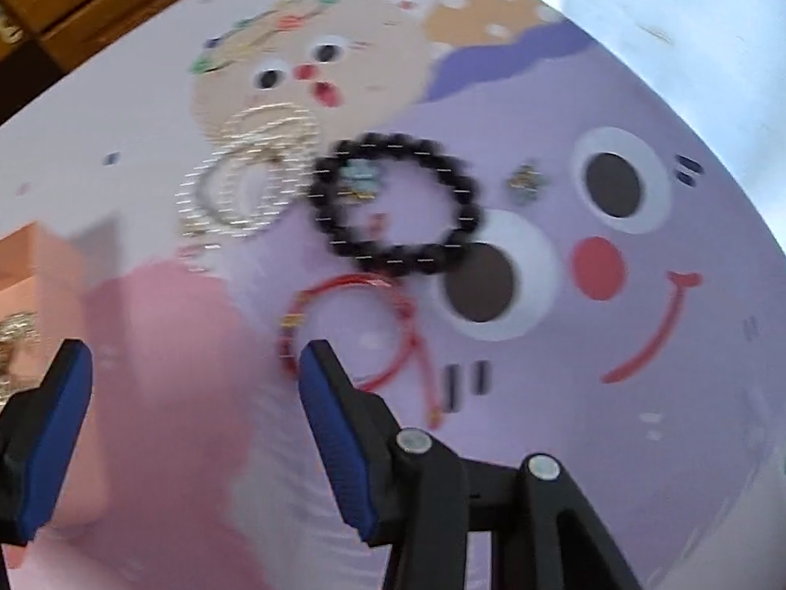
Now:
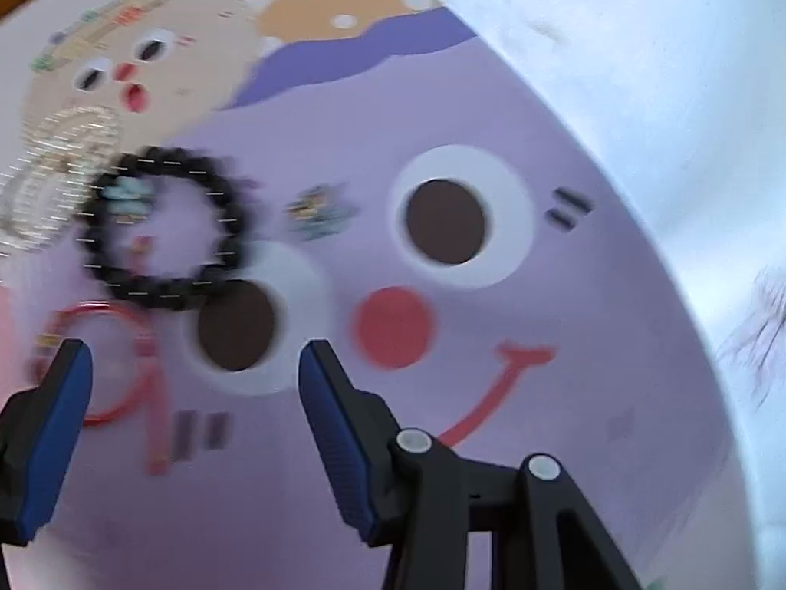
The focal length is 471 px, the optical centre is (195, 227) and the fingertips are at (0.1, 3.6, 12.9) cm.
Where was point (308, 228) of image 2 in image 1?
[522, 195]
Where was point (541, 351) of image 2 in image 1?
[694, 276]
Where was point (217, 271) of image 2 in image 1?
[462, 235]
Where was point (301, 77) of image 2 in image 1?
[478, 75]
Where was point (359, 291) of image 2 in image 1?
[568, 242]
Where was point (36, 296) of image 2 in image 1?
[257, 282]
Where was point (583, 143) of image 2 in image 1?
[686, 122]
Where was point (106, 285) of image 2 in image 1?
[355, 259]
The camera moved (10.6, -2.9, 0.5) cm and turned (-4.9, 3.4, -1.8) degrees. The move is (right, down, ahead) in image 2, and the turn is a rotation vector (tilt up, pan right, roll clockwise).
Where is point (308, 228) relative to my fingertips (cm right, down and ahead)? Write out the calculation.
Same point in image 1: (522, 195)
Lens distortion: too large to triangulate
Depth ≈ 20.3 cm
Right of the camera = (x - centre x) * depth / focal length = (308 - 195) * 20.3 / 471 = 4.9 cm
Down from the camera = (y - centre y) * depth / focal length = (228 - 227) * 20.3 / 471 = 0.0 cm
From the fingertips = (right, down, depth) - fingertips = (4.9, 0.0, 20.3) - (0.1, 3.6, 12.9) = (4.8, -3.6, 7.4) cm
If I closed now, would that point be between the fingertips? no
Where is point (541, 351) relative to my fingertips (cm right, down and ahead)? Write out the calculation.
Same point in image 1: (694, 276)
Lens distortion: significant, but it mostly cancels in the depth
Without the rotation = (694, 276) rotated by (4.9, -3.4, 1.8) degrees = (634, 248)
Parallax in y = 248 - 351 = -103 px
Pixels from centre = 248 - 227 = 21 px
Depth = (focal length * move down - pixels from centre * move ahead) / parallax = (471 * (-2.9) - 21 * 0.5) / (-103) = (-1365.9 - 10.5) / (-103) = -1376.4 / (-103) = 13.4 cm
Right of the camera ≈ 12.7 cm
Down from the camera ≈ 4.6 cm
From the fingertips = (right, down, depth) - fingertips = (12.7, 4.6, 13.4) - (0.1, 3.6, 12.9) = (12.6, 1.0, 0.5) cm
If I closed now, would that point be between the fingertips? no
